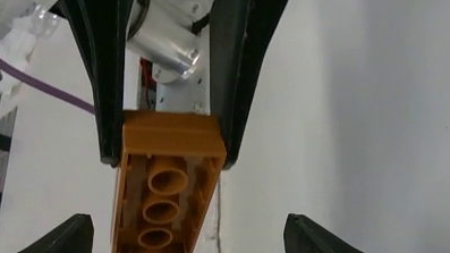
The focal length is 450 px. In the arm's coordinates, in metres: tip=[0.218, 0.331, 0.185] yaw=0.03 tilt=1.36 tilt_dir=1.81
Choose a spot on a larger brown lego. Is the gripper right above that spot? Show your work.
Larger brown lego: pixel (173, 152)
Where the gripper would land: (203, 229)
Error right in the picture ~ 0.013 m (measured in the arm's xy plane; from this camera angle, the point appears left of the landing spot)
Error up in the picture ~ 0.016 m
Picture right, in the arm's axes = (cos(yaw), sin(yaw)) = (cos(0.03), sin(0.03)) = (1.000, 0.030)
Picture up, in the arm's axes = (-sin(yaw), cos(yaw)) = (-0.030, 1.000)
Move = error right * picture right + error up * picture up = 0.013 * (1.000, 0.030) + 0.016 * (-0.030, 1.000) = (0.013, 0.016) m
Goal = tip + move = (0.218, 0.331) + (0.013, 0.016) = (0.231, 0.347) m
Distance to move = sqrt(0.013**2 + 0.016**2) = 0.021 m
Lined up (within 0.02 m)? 0.021 >= 0.02, so no
